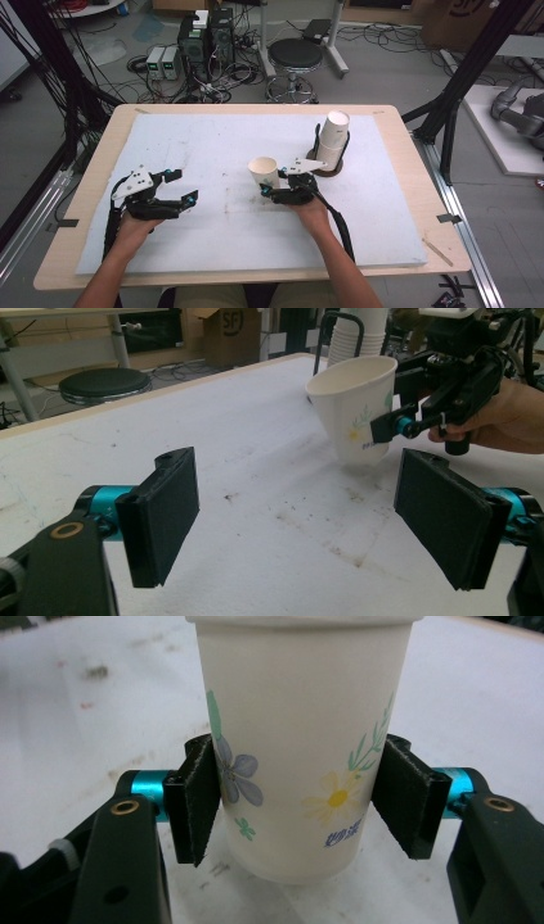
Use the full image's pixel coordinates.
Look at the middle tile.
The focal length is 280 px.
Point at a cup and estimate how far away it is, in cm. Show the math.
Pixel: (352, 404)
Opposite edges: (314, 404), (388, 412)
Span in pixels = √((388 − 314)² + (412 − 404)²) = 74 px
Actual span ≈ 6.5 cm
Depth = focal length × actual span ÷ span in pixels = 280 × 6.5 ÷ 74 = 24.6 cm
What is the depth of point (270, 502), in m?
0.246
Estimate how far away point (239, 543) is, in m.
0.207
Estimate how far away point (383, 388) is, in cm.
23.2
